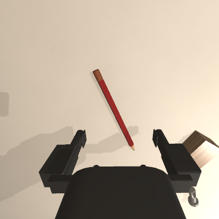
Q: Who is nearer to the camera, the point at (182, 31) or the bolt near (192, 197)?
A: point at (182, 31)
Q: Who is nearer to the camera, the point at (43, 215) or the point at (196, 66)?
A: point at (196, 66)
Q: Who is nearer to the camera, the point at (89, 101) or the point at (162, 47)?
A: point at (162, 47)
